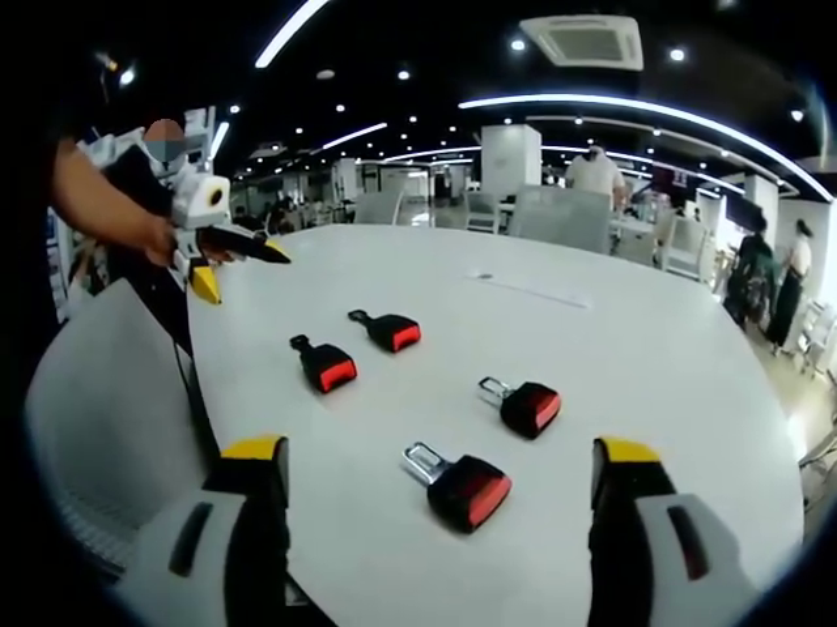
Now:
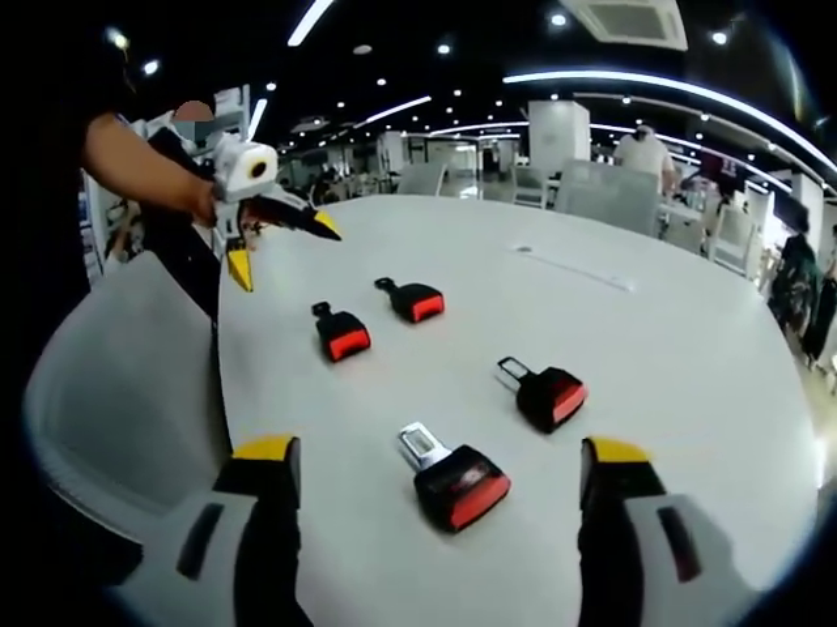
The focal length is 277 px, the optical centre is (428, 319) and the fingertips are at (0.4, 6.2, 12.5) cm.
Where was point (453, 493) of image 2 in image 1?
[468, 496]
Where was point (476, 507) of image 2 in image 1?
[487, 506]
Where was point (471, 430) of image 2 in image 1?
[464, 443]
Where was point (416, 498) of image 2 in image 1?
[428, 507]
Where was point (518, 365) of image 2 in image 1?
[496, 383]
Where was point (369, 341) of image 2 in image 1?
[355, 371]
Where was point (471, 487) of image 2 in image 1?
[481, 490]
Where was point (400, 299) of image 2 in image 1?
[379, 330]
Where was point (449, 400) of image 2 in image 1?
[439, 419]
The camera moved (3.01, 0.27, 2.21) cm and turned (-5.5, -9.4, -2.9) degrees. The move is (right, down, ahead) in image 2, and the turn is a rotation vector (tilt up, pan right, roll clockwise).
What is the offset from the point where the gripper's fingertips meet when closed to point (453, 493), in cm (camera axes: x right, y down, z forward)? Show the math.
Same point in image 1: (468, 496)
Lens distortion: large, but it mostly cancels out here
Without the rotation = (468, 496) rotated by (5.5, 9.4, 2.9) degrees = (504, 469)
Disparity in x = 504 - 453 = 51 px
Pixels from centre = 504 - 428 = 76 px
Depth = (focal length × move right - pixels from centre × move ahead) / disparity = (277 × 3.01 - 76 × 2.21) / 51 = (833.77 - 167.96) / 51 = 665.81 / 51 = 13.1 cm
Right of the camera ≈ 1.4 cm
Down from the camera ≈ 9.6 cm
Offset = (right, down, depth) - fingertips = (1.4, 9.6, 13.1) - (0.4, 6.2, 12.5) = (1.0, 3.4, 0.6) cm
Would the fingertips close on that exact spot? no
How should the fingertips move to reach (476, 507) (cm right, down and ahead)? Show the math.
Same point in image 1: (487, 506)
Lens distortion: large, but it mostly cancels out here
Without the rotation = (487, 506) rotated by (5.5, 9.4, 2.9) degrees = (523, 481)
Disparity in x = 523 - 476 = 47 px
Pixels from centre = 523 - 428 = 95 px
Depth = (focal length × move right - pixels from centre × move ahead) / disparity = (277 × 3.01 - 95 × 2.21) / 47 = (833.77 - 209.95) / 47 = 623.82 / 47 = 13.3 cm
Right of the camera ≈ 2.8 cm
Down from the camera ≈ 11.0 cm
Offset = (right, down, depth) - fingertips = (2.8, 11.0, 13.3) - (0.4, 6.2, 12.5) = (2.4, 4.8, 0.8) cm
Would the fingertips close on that exact spot? no
